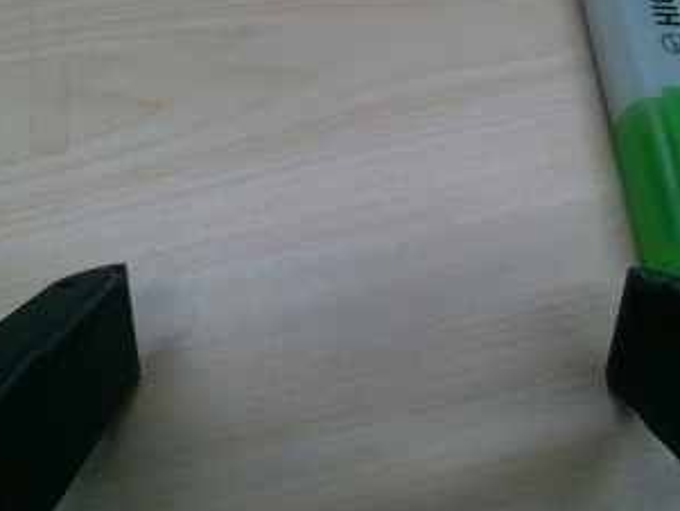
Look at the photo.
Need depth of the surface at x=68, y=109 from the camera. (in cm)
Roughly 12.7 centimetres.

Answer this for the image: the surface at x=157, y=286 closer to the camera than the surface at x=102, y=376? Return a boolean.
False

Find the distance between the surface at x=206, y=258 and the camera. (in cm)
Roughly 10.8 centimetres.

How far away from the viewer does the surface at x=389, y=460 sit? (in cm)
Roughly 9.1 centimetres.

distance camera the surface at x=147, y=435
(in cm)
Roughly 9.2 centimetres.

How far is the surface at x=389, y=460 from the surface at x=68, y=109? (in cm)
Roughly 11.7 centimetres.

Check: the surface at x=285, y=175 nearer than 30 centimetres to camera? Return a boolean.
True

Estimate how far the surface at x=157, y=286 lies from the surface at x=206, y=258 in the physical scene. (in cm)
Roughly 1.2 centimetres.

